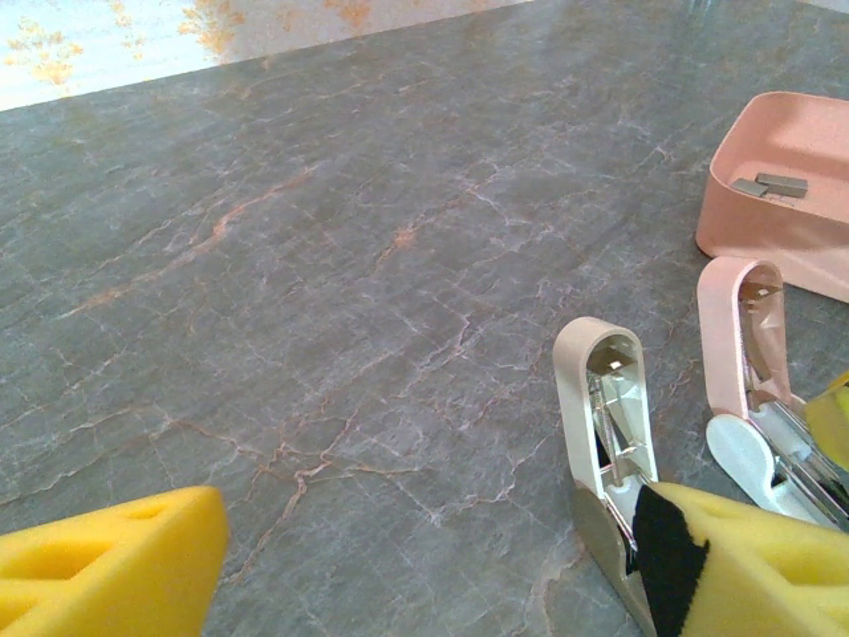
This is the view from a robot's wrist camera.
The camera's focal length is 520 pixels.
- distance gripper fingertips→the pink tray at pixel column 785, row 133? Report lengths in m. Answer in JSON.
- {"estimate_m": 0.353}
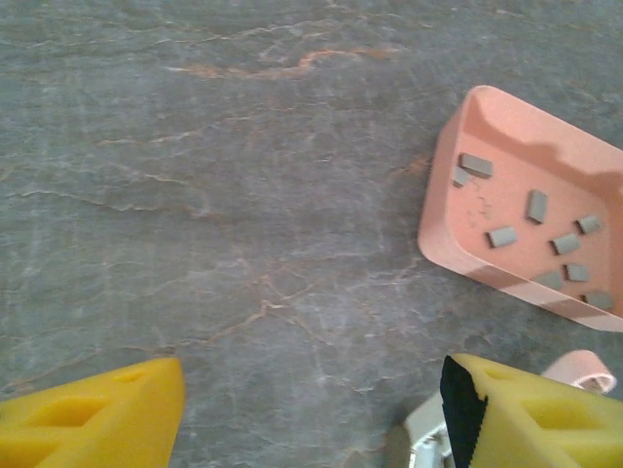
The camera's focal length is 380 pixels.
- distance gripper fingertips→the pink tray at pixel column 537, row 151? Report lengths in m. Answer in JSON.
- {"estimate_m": 0.293}
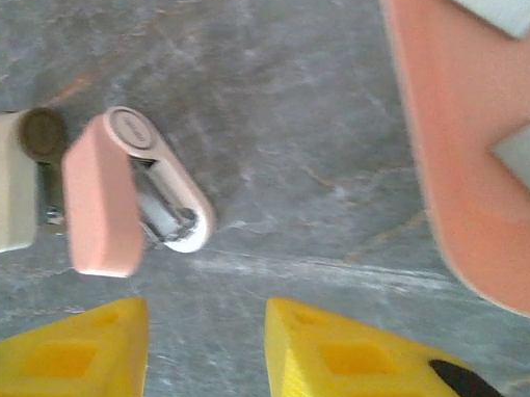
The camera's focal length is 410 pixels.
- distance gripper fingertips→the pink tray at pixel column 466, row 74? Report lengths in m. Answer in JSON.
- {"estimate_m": 0.100}
